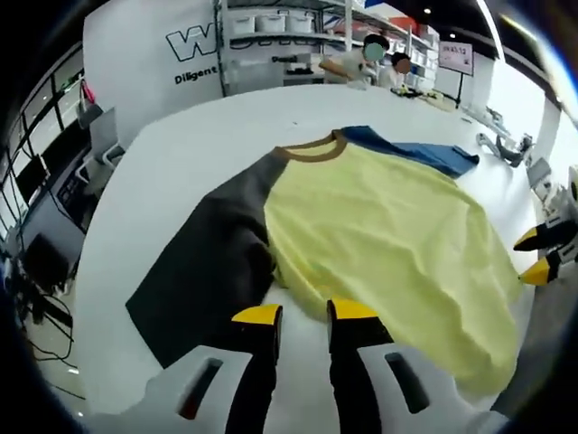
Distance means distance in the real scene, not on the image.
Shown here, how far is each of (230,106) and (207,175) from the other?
47.3 cm

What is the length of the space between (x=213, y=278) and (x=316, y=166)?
0.196 metres

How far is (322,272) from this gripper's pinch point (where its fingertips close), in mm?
40

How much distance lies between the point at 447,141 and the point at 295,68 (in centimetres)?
224.3

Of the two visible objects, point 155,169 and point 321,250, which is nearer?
point 321,250

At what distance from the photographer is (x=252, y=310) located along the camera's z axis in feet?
0.305

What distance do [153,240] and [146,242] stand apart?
0.011 meters

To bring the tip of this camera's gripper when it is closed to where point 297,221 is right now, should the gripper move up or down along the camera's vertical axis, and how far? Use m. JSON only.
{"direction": "up", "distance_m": 0.047}

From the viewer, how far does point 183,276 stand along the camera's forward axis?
0.150 m

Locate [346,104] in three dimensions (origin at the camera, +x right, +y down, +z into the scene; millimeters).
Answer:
(178, -381, 551)

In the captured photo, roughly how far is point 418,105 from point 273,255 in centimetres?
109.6

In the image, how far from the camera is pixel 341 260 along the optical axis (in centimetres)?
16.1

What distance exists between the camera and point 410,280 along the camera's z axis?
0.472 ft

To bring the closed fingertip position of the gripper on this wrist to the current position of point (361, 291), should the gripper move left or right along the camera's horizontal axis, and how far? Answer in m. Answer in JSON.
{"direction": "right", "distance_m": 0.058}

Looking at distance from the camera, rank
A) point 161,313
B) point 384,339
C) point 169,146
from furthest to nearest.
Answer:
point 169,146 → point 161,313 → point 384,339

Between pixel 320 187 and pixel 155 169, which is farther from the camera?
pixel 155 169

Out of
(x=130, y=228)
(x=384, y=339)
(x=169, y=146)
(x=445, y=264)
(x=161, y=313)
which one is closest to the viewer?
(x=384, y=339)

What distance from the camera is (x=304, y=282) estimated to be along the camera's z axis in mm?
147

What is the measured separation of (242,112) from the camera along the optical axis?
50.2 centimetres

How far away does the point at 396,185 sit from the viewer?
0.770 ft

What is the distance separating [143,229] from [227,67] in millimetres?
1944

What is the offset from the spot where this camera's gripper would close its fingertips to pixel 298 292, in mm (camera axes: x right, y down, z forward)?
(6, 10, 21)

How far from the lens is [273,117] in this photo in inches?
17.59

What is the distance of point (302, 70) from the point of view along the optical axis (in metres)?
1.862

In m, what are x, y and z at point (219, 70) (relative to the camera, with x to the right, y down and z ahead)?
(-0.910, -1.817, 1.721)

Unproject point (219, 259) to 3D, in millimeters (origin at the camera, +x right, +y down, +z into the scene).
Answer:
(-64, 36, 156)

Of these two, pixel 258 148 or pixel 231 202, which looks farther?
pixel 258 148
